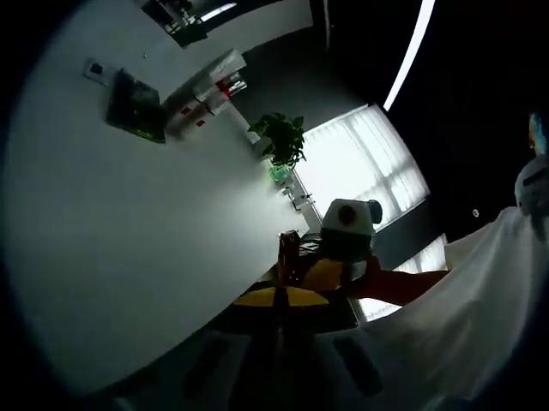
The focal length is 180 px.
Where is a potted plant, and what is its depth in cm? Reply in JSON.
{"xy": [280, 133], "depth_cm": 104.5}
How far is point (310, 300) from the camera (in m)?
0.084
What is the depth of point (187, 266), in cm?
18.5
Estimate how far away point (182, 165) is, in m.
0.272
